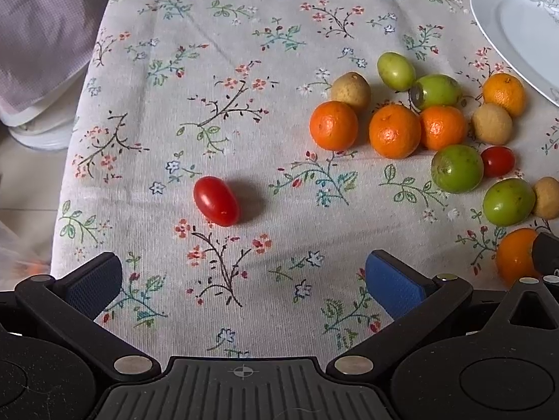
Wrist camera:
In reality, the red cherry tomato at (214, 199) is 0.020 metres wide.
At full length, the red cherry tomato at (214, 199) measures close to 0.030 metres.
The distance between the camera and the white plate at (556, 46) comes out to 0.257 metres.
